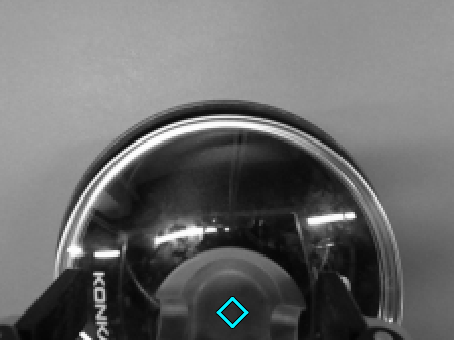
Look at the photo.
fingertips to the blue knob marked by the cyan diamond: 2.4 cm
